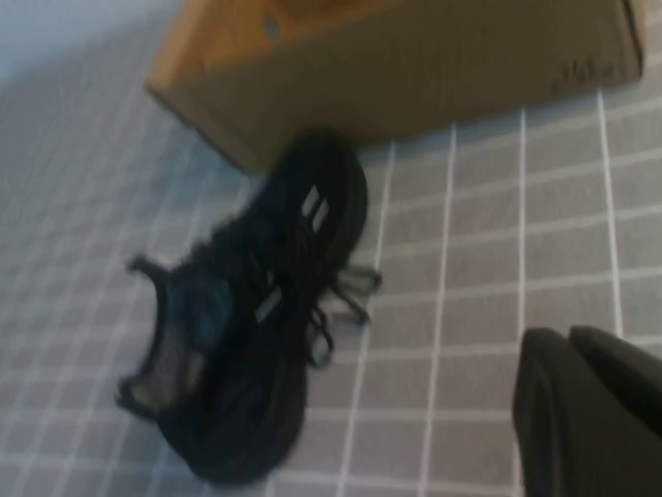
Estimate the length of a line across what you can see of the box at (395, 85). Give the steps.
Actual size ~ 31.8 cm
Endpoints: (147, 85), (609, 85)
Size in the image = 609 - 147 = 462 px
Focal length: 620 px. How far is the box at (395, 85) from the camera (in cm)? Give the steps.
Depth = focal length * actual size / size in the image = 620 * 31.8 / 462 = 42.7 cm
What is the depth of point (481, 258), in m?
0.381
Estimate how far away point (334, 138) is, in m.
0.467
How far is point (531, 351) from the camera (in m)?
0.106
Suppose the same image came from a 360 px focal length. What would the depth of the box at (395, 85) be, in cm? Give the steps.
Depth = focal length * actual size / size in the image = 360 * 31.8 / 462 = 24.8 cm
